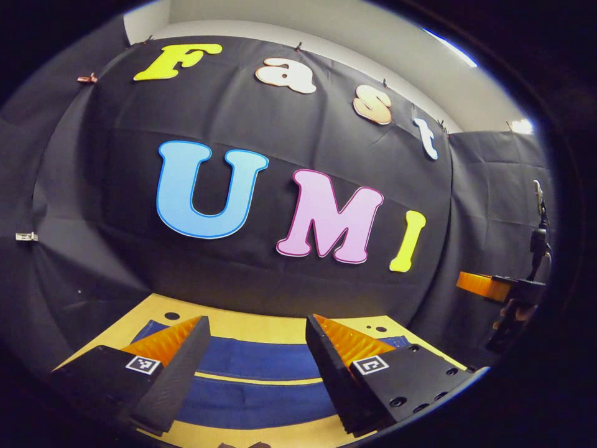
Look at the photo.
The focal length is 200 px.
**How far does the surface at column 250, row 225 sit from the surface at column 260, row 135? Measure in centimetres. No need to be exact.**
33 centimetres

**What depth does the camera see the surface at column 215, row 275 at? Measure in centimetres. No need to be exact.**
60 centimetres

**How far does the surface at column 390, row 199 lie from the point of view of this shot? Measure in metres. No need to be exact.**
0.76 metres

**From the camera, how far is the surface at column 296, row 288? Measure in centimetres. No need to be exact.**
70 centimetres

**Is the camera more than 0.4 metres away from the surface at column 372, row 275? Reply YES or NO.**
YES

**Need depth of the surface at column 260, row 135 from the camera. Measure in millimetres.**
562 millimetres

